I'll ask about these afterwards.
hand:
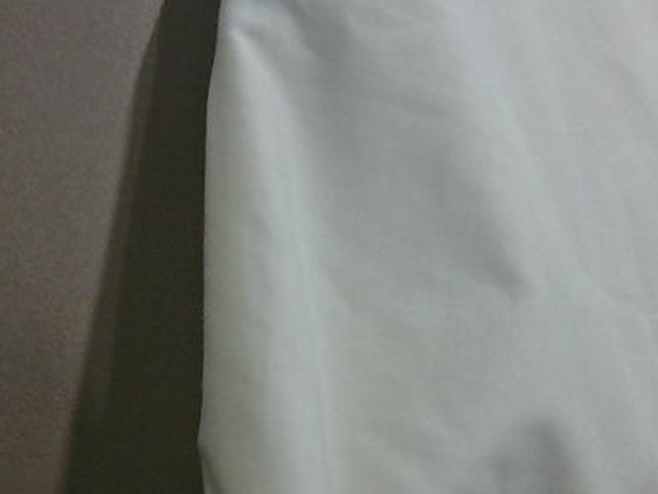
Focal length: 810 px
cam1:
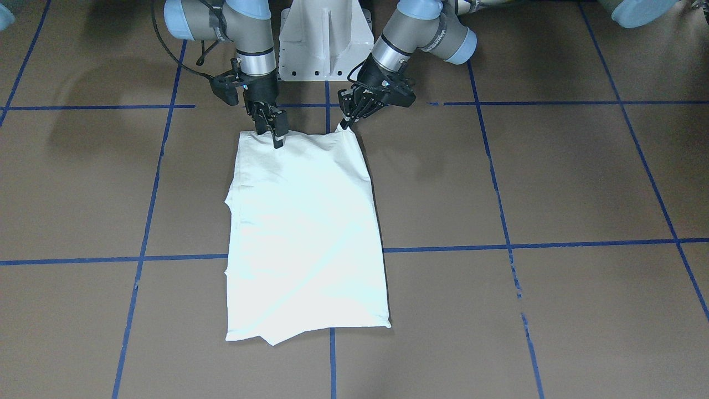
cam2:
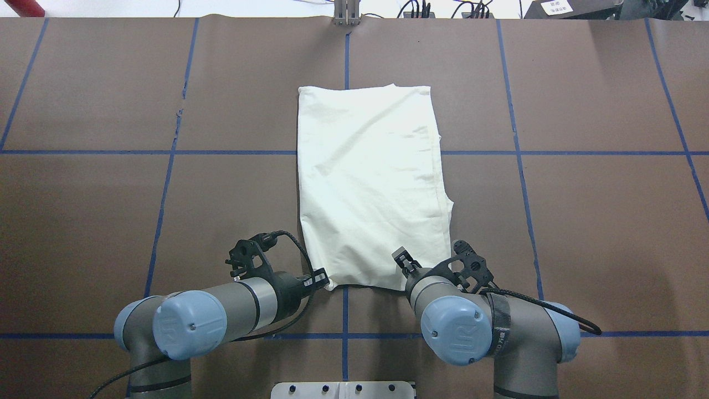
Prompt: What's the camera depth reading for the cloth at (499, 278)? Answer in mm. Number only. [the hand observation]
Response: 201

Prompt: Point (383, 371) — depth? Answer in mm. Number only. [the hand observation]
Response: 181

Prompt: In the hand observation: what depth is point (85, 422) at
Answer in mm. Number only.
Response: 163

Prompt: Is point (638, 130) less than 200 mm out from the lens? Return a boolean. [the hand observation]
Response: false

